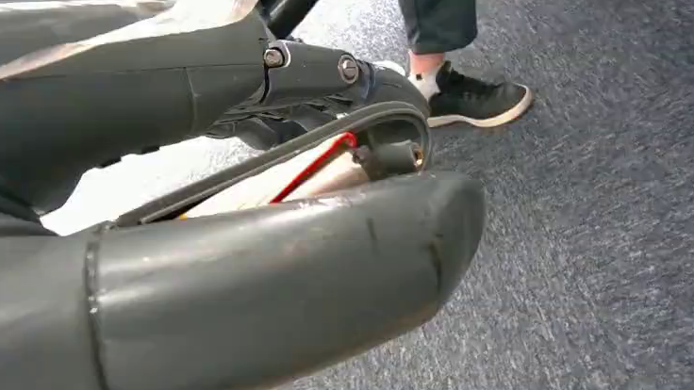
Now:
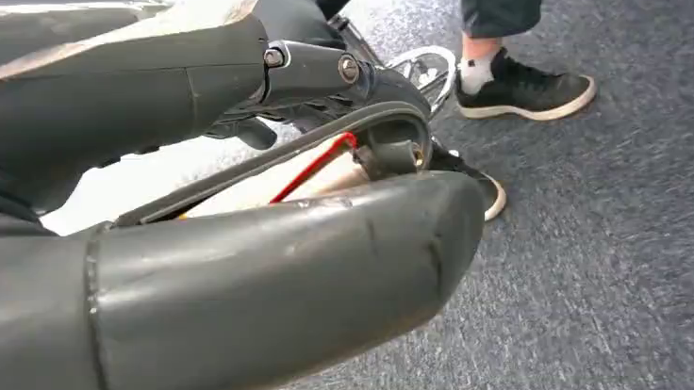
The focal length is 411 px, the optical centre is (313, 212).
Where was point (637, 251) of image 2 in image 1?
[573, 243]
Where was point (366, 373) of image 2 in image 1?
[337, 378]
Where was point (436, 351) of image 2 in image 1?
[400, 351]
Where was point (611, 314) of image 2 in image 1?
[553, 303]
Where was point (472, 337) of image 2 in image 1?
[433, 335]
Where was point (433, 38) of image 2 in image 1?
[386, 52]
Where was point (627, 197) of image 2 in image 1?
[563, 195]
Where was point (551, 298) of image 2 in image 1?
[501, 292]
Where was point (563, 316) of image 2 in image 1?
[512, 308]
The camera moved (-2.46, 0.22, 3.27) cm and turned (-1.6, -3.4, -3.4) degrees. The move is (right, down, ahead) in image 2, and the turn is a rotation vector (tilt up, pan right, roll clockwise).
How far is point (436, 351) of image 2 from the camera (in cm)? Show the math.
Same point in image 1: (400, 351)
Lens distortion: small
With the camera's turn undone = (400, 351) rotated by (1.6, 3.4, 3.4) degrees = (417, 346)
Parallax in x = 417 − 436 = -19 px
Pixels from centre = 417 − 313 = 104 px
Depth = (focal length × move right − pixels from centre × move ahead) / parallax = (411 × (-2.46) − 104 × 3.27) / (-19) = (-1011.06 − 340.08) / (-19) = -1351.14 / (-19) = 71.1 cm
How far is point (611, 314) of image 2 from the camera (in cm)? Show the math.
Same point in image 1: (553, 303)
Lens distortion: small
With the camera's turn undone = (553, 303) rotated by (1.6, 3.4, 3.4) degrees = (579, 309)
Parallax in x = 579 − 611 = -32 px
Pixels from centre = 579 − 313 = 266 px
Depth = (focal length × move right − pixels from centre × move ahead) / parallax = (411 × (-2.46) − 266 × 3.27) / (-32) = (-1011.06 − 869.82) / (-32) = -1880.88 / (-32) = 58.8 cm
